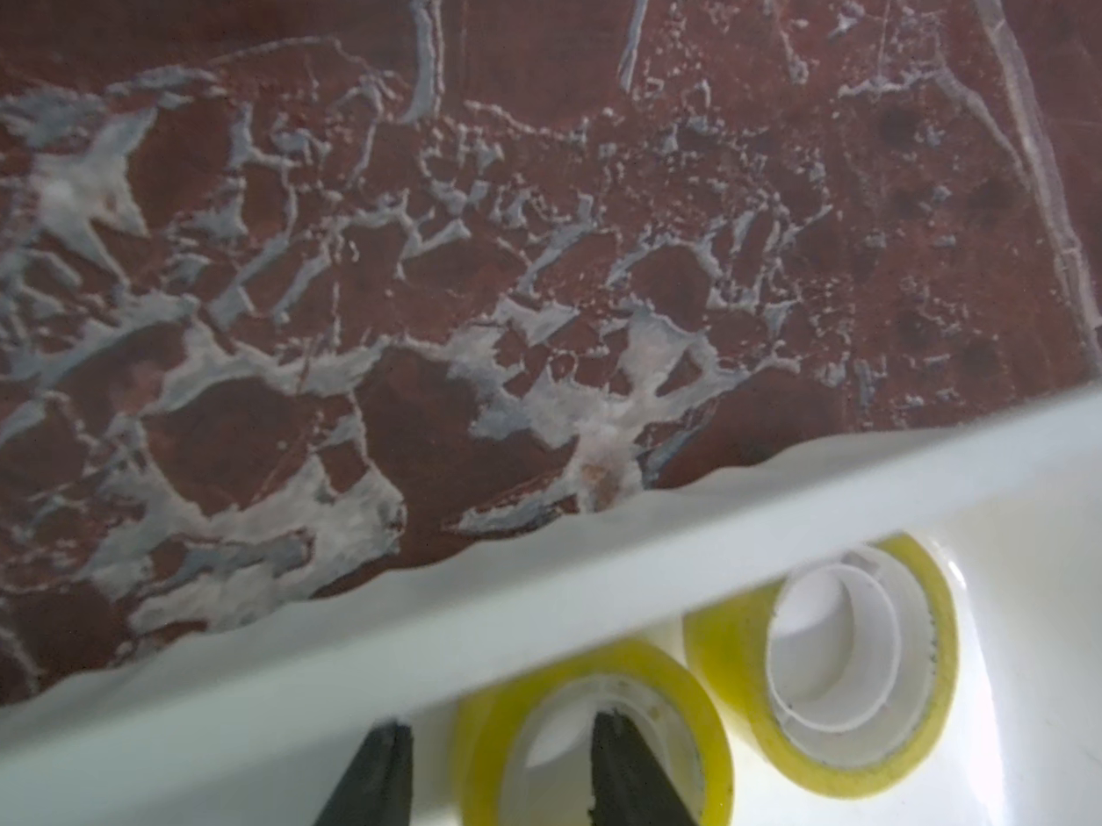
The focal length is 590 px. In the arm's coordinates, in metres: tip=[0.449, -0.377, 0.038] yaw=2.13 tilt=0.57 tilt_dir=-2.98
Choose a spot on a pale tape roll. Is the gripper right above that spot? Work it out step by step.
Pale tape roll: at (522, 725)
Where the gripper would land: (500, 740)
Error right in the picture ≈ 0.003 m
Error up in the picture ≈ 0.004 m
Picture right, in the arm's axes = (cos(yaw), sin(yaw)) = (cos(2.13), sin(2.13)) = (-0.531, 0.848)
Picture up, in the arm's axes = (-sin(yaw), cos(yaw)) = (-0.848, -0.531)
Move = error right · picture right + error up · picture up = 0.003 · (-0.531, 0.848) + 0.004 · (-0.848, -0.531) = (-0.005, 0.000) m
Target = tip + move = (0.449, -0.377) + (-0.005, 0.000) = (0.444, -0.377) m
Distance to move = √((-0.005)² + 0.000²) = 0.005 m
Lined up (within 0.02 m)? 0.005 < 0.02, so yes
